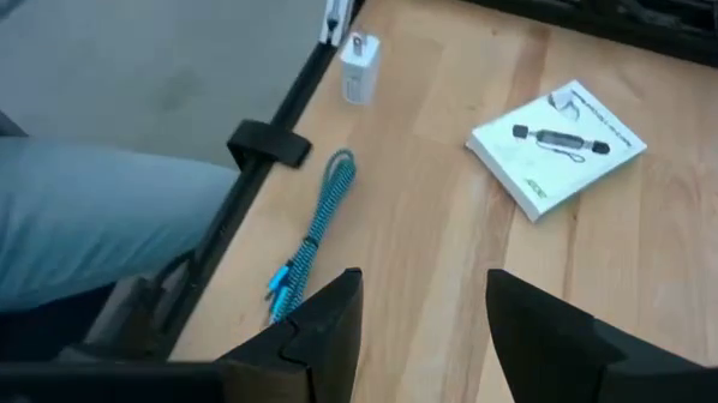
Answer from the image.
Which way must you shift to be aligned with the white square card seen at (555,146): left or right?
right
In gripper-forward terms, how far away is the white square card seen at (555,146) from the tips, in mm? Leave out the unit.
204
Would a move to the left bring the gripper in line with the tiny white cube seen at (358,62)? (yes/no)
yes
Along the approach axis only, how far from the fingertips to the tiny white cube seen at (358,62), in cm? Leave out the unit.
21.6
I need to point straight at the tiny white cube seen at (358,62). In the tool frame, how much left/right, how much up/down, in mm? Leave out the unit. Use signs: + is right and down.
-31, -62
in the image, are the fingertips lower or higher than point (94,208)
lower
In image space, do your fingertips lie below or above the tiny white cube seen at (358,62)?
below
